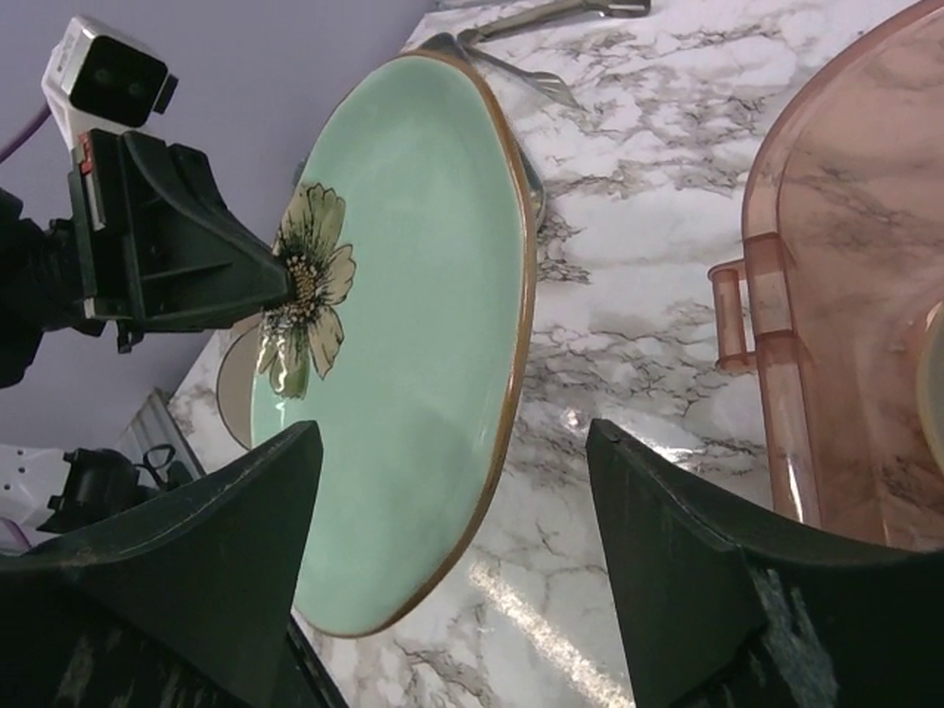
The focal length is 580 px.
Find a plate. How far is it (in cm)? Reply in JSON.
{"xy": [398, 347], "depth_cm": 20.1}
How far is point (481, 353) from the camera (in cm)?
14.9
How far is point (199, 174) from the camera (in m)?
0.315
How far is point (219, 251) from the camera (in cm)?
28.1
